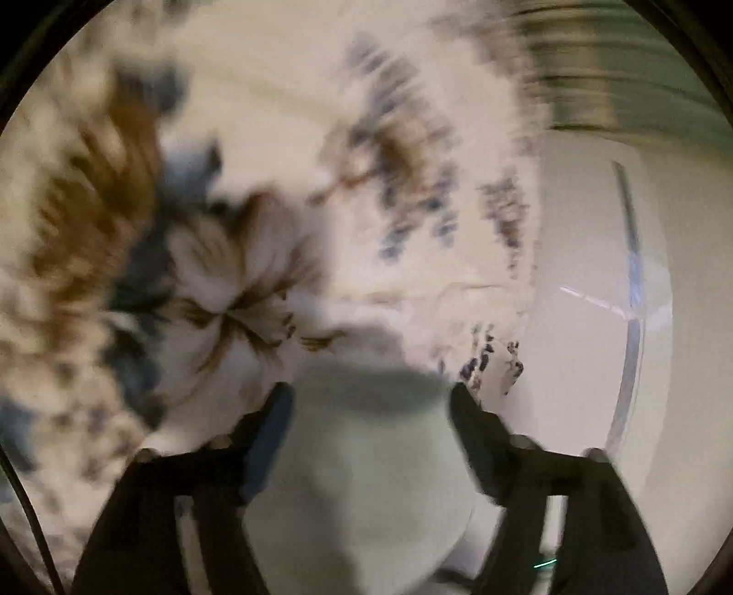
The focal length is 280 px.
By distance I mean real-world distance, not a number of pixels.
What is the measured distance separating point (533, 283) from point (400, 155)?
0.538m

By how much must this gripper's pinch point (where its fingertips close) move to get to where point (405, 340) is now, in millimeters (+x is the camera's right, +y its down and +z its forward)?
(39, -3, 156)

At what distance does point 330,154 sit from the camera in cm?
18.8

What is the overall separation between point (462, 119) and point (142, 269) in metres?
0.377

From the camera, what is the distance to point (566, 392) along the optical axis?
0.510 m

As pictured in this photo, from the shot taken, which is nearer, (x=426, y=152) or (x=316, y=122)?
(x=316, y=122)

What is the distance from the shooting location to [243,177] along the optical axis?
5.80 inches

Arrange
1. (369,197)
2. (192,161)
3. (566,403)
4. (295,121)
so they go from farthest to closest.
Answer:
(566,403) > (369,197) > (295,121) > (192,161)

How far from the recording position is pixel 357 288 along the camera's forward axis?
23.1cm

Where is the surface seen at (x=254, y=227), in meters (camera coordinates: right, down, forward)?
(-0.071, -0.052, 0.160)

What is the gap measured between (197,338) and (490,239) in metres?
0.413

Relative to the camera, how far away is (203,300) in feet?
0.464

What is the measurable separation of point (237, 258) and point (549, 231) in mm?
883

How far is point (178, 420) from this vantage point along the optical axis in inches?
5.11

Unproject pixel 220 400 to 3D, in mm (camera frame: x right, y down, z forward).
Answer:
(-93, 57, 151)

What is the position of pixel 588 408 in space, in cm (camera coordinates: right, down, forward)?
(50.6, 22.7, 46.4)

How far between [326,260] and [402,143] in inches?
5.69

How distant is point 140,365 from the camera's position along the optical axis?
0.112 m

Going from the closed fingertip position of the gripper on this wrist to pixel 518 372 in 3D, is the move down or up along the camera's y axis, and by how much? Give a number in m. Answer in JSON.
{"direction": "down", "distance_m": 0.110}

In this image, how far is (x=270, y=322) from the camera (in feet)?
0.585

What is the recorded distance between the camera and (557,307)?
611 mm

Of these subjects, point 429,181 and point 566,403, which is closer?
point 429,181

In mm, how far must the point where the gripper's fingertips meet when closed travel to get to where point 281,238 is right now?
110

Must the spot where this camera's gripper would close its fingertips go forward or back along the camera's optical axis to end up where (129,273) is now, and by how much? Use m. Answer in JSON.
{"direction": "back", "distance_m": 0.023}

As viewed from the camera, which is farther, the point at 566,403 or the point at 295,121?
the point at 566,403

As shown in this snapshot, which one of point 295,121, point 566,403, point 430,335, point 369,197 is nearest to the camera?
point 295,121

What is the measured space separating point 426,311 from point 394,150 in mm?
174
